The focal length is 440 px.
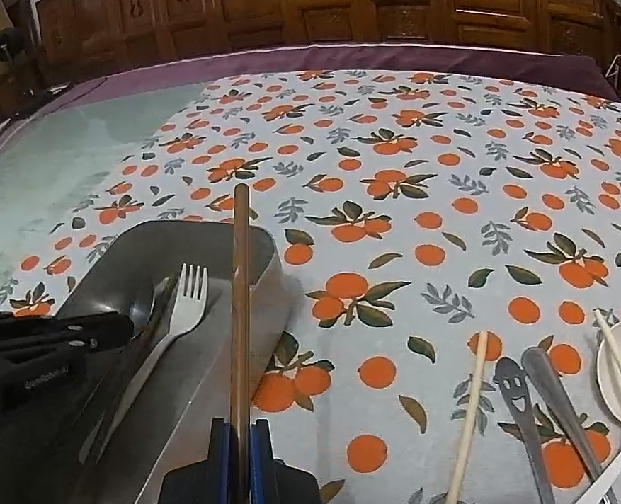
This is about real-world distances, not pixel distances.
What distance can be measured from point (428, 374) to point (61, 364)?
185 mm

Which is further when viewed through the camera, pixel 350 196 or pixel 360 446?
pixel 350 196

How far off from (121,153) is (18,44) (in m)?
1.45

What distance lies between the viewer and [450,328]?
252mm

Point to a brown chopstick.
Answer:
[239,289]

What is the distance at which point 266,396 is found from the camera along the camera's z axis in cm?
23.3

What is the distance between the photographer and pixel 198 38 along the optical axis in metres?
1.34

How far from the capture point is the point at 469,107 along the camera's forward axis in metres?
0.48

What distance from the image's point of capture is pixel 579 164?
372mm

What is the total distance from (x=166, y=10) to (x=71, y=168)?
1.08 m

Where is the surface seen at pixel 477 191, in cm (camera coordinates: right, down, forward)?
(14.3, -5.5, 35.1)

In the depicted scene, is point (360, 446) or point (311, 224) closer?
point (360, 446)

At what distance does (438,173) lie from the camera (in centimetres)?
37.8

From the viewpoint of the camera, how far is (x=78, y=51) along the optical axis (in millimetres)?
1536

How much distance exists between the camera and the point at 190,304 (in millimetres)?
282

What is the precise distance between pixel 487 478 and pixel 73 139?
2.464ft

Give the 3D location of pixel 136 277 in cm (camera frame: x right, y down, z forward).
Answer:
(-12.5, 1.6, 29.8)

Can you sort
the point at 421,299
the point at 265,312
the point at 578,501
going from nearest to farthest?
the point at 578,501, the point at 265,312, the point at 421,299
